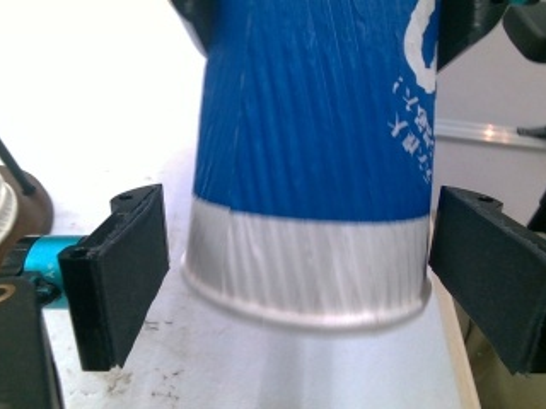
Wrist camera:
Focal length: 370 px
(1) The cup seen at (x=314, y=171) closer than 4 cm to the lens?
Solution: No
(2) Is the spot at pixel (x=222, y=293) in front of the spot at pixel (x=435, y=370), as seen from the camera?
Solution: Yes
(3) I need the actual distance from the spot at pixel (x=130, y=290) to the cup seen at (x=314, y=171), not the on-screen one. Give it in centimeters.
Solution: About 4.9 cm
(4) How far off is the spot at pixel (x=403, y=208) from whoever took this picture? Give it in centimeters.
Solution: About 9.3 cm
